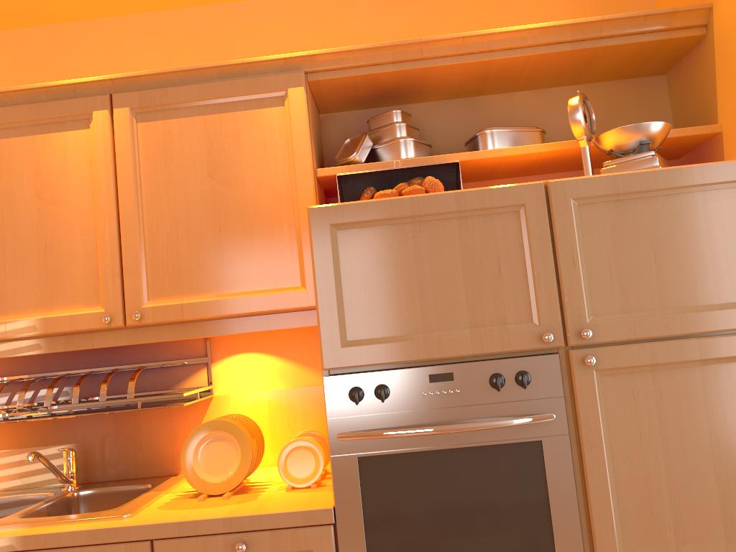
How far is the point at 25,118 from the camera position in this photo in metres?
1.95

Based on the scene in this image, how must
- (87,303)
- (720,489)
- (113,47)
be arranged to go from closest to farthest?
(720,489) < (87,303) < (113,47)

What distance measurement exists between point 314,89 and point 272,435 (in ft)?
3.75

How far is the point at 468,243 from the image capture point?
1582 mm

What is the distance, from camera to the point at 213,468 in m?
1.80

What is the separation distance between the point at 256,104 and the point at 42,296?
858mm

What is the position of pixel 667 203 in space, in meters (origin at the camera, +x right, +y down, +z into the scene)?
(0.73, -0.18, 1.56)

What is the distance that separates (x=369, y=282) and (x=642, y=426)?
0.74 metres

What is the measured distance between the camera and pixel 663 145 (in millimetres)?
1952

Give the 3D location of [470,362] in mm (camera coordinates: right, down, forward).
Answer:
(249, 210, 1549)

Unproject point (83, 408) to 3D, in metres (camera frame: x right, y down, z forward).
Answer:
(-0.95, 0.44, 2.12)

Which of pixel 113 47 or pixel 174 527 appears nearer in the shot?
pixel 174 527

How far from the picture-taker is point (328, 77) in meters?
1.94

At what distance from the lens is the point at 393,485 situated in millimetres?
1535

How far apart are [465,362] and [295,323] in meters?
0.56

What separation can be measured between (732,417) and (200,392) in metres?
1.58

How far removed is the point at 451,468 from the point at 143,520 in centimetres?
77

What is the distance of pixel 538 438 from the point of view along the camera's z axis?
152 centimetres

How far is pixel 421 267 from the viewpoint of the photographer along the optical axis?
62.3 inches

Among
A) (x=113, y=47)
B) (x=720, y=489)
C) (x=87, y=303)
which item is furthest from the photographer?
(x=113, y=47)

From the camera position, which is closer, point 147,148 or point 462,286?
point 462,286

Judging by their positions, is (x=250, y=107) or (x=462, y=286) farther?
(x=250, y=107)

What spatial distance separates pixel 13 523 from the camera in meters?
1.65
